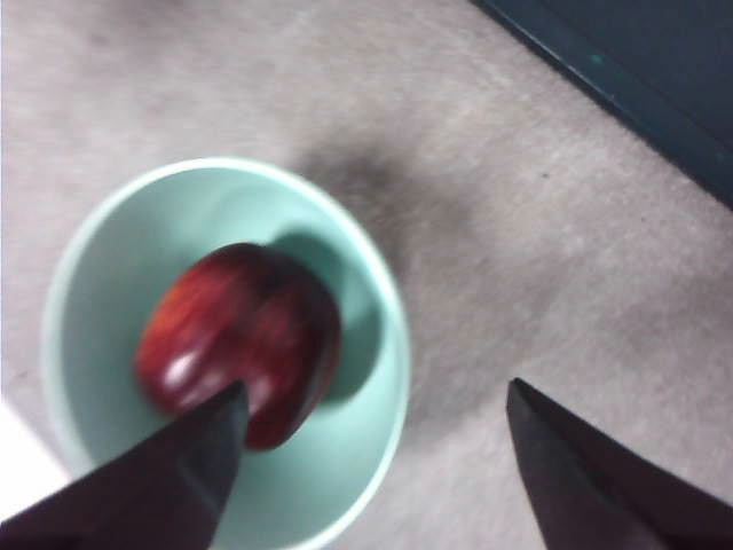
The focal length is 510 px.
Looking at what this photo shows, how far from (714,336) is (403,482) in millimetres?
119

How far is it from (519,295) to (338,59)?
4.37 inches

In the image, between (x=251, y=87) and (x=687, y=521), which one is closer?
(x=687, y=521)

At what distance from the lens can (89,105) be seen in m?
0.227

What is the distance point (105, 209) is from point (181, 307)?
0.038 meters

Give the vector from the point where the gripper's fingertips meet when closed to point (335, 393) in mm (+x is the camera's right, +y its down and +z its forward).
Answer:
(-17, 17, 75)

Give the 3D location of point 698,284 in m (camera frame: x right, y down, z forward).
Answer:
(0.104, 0.004, 0.168)

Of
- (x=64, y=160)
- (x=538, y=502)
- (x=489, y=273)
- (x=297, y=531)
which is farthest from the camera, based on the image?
(x=64, y=160)

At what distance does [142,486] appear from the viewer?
7.8 centimetres

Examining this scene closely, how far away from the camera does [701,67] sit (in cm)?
16.2

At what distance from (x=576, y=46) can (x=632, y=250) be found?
0.228 feet

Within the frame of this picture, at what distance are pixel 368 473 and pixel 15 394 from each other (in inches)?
7.71

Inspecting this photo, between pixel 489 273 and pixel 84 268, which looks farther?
pixel 489 273

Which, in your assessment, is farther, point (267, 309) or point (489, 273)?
point (489, 273)

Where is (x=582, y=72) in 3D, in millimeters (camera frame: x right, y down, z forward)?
(67, -65, 168)

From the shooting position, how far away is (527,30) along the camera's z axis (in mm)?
173

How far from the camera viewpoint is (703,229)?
0.167 m

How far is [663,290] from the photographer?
0.171 m

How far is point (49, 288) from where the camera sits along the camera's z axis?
23.8 cm

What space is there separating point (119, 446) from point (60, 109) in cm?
15.4

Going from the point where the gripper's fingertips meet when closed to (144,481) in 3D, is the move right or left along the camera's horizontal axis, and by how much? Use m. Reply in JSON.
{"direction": "left", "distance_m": 0.036}

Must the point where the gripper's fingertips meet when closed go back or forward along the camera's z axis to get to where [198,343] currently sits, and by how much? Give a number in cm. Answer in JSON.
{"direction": "forward", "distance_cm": 3.4}

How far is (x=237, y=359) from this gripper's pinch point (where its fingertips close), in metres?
0.055

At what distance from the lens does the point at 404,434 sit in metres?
0.198

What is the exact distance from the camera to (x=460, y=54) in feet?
0.605

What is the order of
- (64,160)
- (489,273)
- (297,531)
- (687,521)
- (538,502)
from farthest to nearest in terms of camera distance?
(64,160), (489,273), (297,531), (538,502), (687,521)

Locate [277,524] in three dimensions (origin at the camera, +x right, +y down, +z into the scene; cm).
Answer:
(-3.1, 8.0, 16.5)
